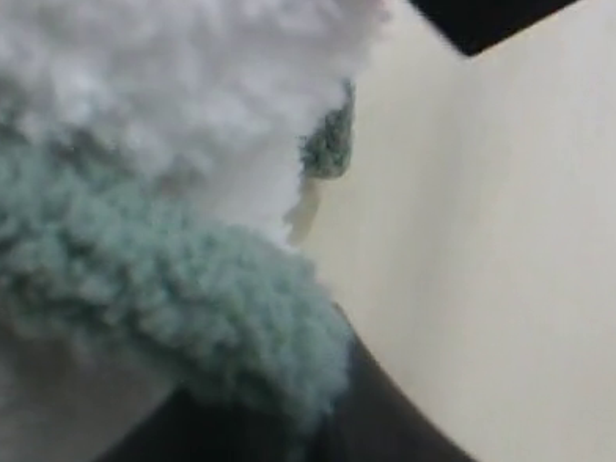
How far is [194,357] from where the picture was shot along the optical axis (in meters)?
0.081

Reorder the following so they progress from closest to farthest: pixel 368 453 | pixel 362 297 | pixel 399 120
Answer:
pixel 368 453
pixel 362 297
pixel 399 120

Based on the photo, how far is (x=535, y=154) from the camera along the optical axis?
32.1cm

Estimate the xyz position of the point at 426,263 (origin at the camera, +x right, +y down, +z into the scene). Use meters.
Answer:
(0.041, 0.011, 0.267)

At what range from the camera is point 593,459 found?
0.856ft

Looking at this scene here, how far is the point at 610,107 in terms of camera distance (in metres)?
0.363

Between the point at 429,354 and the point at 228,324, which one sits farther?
the point at 429,354

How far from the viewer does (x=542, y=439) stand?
255mm

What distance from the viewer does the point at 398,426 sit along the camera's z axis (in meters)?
0.081

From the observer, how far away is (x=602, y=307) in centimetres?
29.7

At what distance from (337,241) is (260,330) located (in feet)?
0.568

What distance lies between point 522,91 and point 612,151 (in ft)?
0.163

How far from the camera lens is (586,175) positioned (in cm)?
33.1

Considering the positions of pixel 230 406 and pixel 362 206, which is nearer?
pixel 230 406

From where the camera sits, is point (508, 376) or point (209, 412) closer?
point (209, 412)

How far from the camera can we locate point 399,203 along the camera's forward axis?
27.5cm

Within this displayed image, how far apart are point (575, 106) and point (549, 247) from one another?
87mm

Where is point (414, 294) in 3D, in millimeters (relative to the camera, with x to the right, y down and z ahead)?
(35, 21, 258)

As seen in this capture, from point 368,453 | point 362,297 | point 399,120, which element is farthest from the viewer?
point 399,120

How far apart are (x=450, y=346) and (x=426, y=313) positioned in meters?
0.013

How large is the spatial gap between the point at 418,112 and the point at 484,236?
5.5cm

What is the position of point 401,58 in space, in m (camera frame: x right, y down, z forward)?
(0.038, -0.070, 0.312)

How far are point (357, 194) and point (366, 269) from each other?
0.094 feet
